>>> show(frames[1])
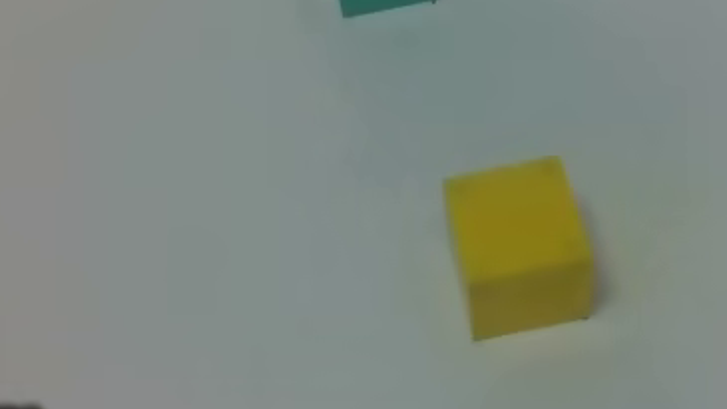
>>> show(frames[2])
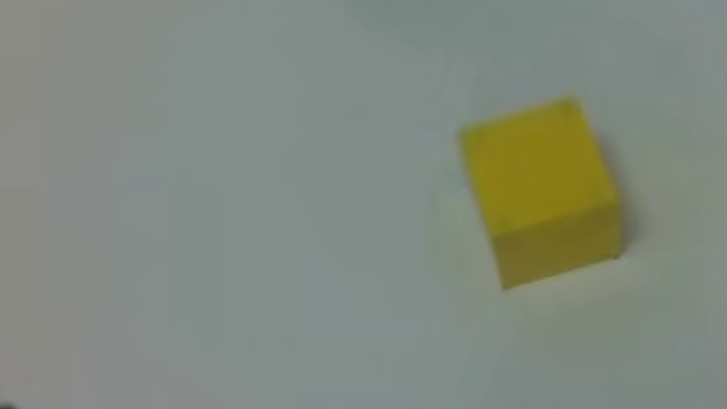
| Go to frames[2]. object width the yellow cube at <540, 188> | 0.041 metres |
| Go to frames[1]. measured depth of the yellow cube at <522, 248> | 0.371 metres |
